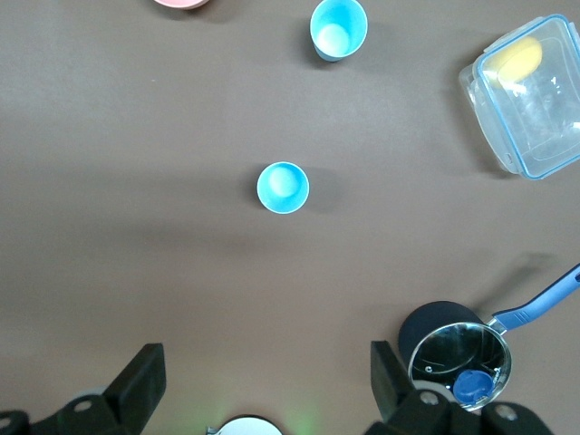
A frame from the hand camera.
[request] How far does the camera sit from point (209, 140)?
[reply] approximately 23.2 in
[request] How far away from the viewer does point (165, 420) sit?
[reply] approximately 28.3 in
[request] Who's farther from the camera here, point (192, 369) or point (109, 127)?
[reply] point (192, 369)
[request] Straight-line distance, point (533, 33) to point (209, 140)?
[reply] approximately 19.9 in
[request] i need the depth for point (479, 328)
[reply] approximately 22.6 in
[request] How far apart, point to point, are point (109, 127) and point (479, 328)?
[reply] approximately 27.7 in
